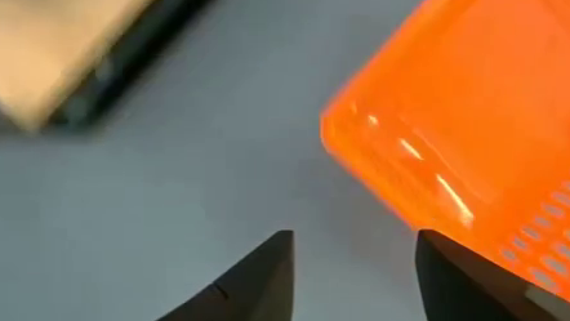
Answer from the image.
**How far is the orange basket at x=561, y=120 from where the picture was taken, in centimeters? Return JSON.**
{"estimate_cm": 18.2}

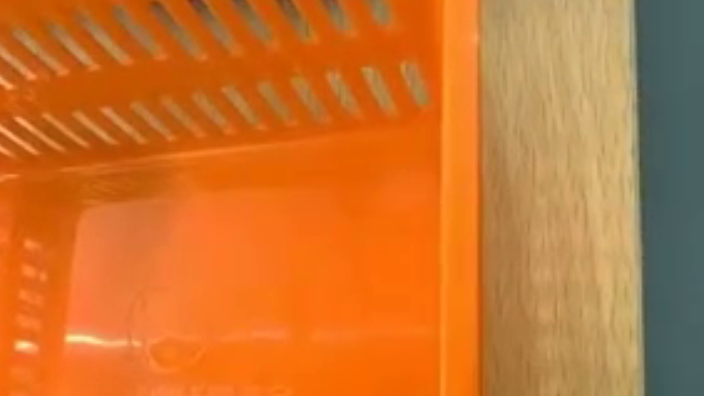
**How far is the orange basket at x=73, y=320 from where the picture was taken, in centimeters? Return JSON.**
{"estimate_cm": 19.1}

